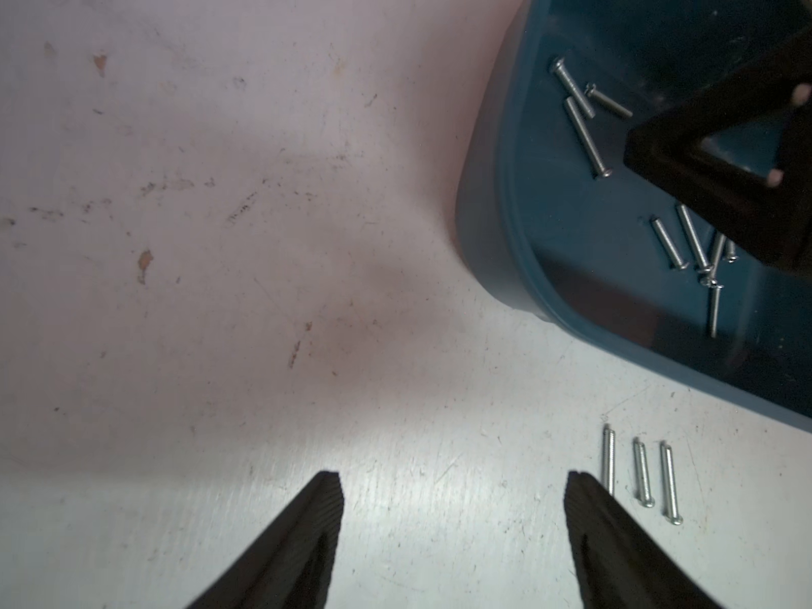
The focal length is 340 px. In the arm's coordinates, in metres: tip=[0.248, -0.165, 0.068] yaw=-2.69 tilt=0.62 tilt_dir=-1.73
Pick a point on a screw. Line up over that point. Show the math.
Screw: at (559, 70)
Going straight down, the gripper lands at: (399, 428)
Offset right in the image ≈ 0.079 m
Offset up in the image ≈ 0.160 m
Image right, in the arm's axes = (cos(yaw), sin(yaw)) = (cos(-2.69), sin(-2.69)) = (-0.900, -0.436)
Image up, in the arm's axes = (-sin(yaw), cos(yaw)) = (0.436, -0.900)
Move = offset right × image right + offset up × image up = 0.079 × (-0.900, -0.436) + 0.160 × (0.436, -0.900) = (-0.001, -0.178) m
Goal = tip + move = (0.248, -0.165) + (-0.001, -0.178) = (0.247, -0.343) m
Distance to move = √((-0.001)² + (-0.178)²) = 0.178 m
Already lined up (within 0.02 m)? 0.178 ≥ 0.02, so no
